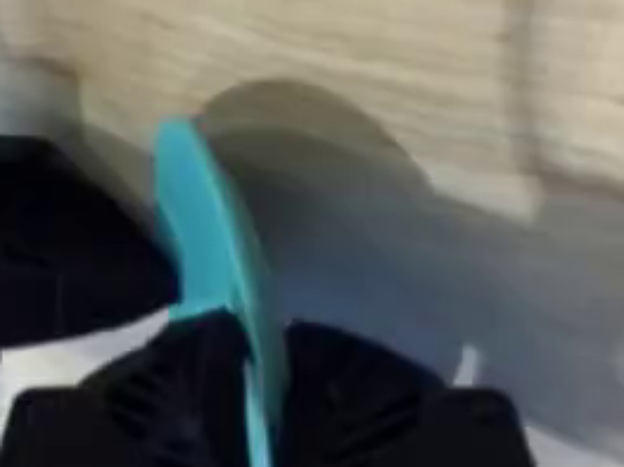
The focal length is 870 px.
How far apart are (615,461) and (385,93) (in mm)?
104

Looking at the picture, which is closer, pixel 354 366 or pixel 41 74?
pixel 354 366

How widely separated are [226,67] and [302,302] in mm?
69

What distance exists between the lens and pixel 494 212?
0.663ft

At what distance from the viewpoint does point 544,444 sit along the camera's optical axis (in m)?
0.221

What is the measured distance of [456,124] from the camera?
0.650 ft

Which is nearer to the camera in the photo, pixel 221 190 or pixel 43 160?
pixel 221 190

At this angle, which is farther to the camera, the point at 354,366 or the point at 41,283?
the point at 41,283

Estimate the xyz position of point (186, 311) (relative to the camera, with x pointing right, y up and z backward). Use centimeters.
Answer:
(-3.7, -2.3, -25.1)

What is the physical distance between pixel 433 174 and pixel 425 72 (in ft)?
0.080

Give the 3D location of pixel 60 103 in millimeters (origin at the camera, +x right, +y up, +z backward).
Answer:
(-80, 41, -273)

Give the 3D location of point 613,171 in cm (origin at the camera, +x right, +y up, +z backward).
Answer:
(6.1, 1.2, -18.3)

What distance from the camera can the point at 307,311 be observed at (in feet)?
0.818

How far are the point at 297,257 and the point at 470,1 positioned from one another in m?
0.088

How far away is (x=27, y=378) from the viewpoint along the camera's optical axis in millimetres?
363

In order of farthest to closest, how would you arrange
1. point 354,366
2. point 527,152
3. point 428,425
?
point 527,152, point 354,366, point 428,425

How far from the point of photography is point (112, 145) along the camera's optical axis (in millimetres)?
267

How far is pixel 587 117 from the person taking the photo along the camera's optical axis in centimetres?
18.1

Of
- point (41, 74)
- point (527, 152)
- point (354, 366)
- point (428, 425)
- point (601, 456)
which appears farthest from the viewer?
point (41, 74)

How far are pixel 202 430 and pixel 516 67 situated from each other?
0.100m

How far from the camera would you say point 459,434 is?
0.137 meters

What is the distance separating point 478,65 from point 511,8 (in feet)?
0.046

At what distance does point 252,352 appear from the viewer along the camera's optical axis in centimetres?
17.5
